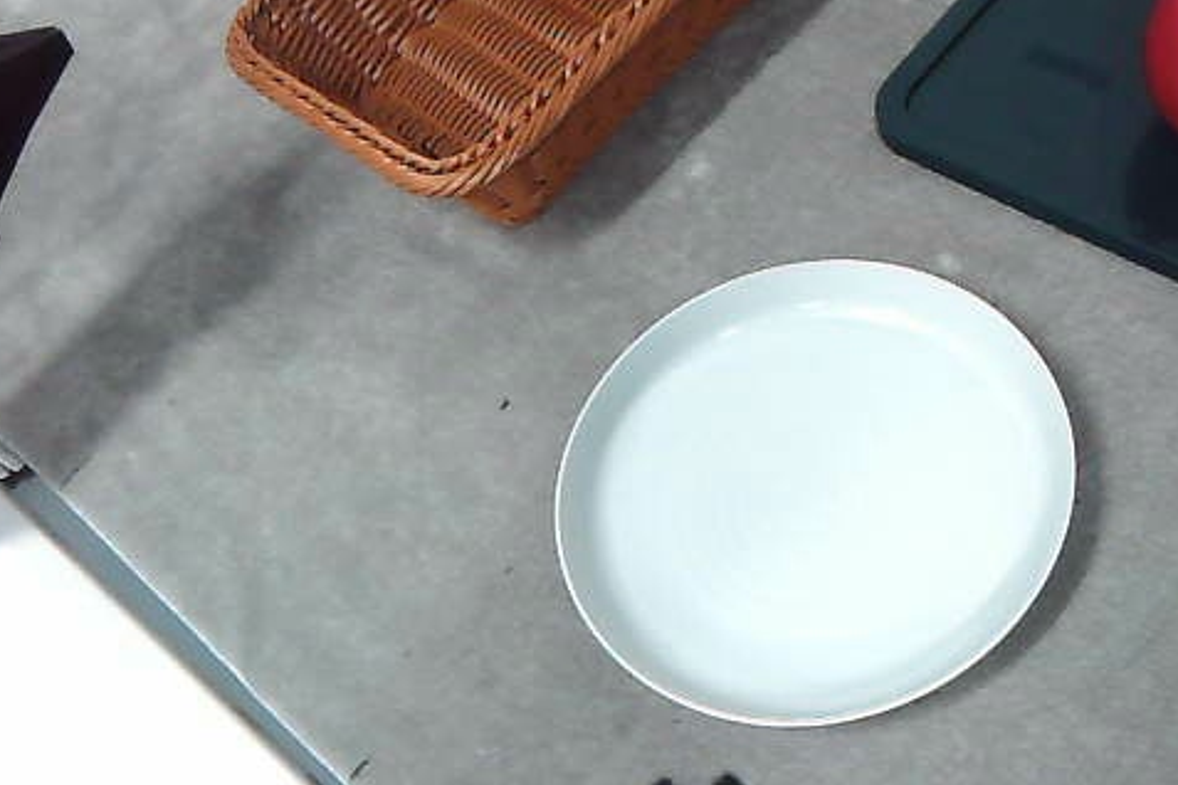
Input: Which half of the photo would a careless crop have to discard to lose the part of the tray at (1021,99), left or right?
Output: Right
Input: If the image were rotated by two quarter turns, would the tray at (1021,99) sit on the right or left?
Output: Left
